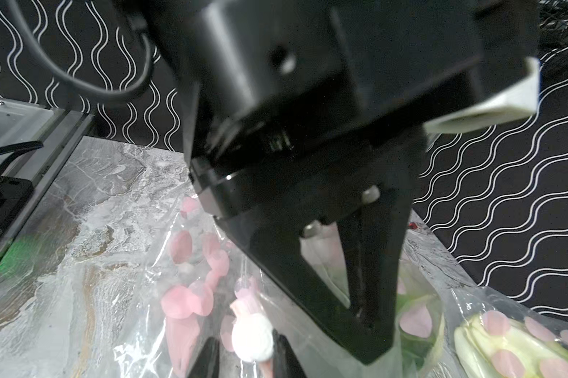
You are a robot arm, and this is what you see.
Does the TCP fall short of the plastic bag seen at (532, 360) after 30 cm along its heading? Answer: No
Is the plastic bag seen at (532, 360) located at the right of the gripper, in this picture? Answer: Yes
